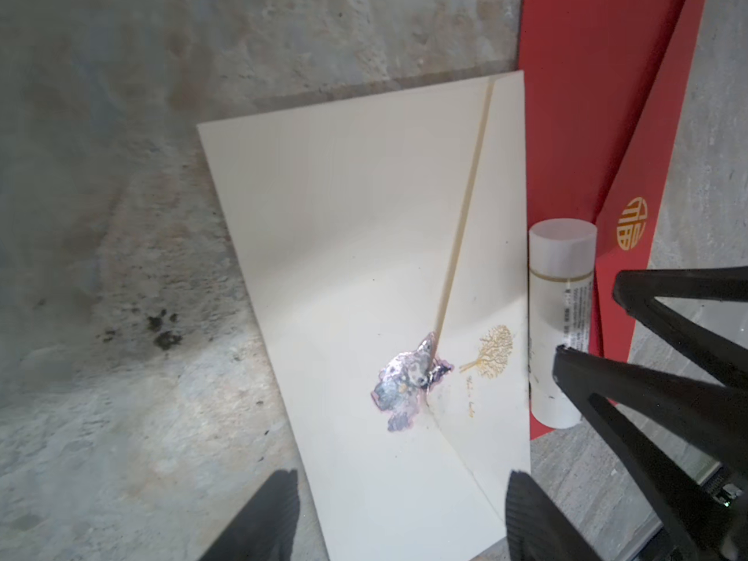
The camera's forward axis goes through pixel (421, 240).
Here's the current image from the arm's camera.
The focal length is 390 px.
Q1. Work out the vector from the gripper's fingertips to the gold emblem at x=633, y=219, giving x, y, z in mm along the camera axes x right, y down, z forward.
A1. (119, -73, 104)

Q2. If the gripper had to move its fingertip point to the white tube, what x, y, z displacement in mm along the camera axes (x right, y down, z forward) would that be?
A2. (62, -61, 57)

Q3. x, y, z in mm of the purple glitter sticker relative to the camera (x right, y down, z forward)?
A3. (6, 38, 156)

